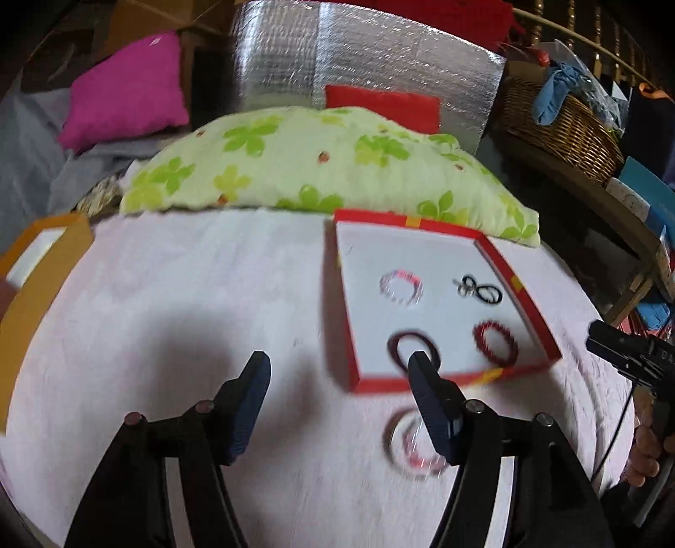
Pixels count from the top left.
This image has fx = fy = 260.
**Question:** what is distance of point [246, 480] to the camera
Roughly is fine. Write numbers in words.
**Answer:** one hundred thirty-eight millimetres

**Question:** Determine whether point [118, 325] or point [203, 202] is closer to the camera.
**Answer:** point [118, 325]

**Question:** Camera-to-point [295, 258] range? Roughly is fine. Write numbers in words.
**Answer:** three hundred seventeen millimetres

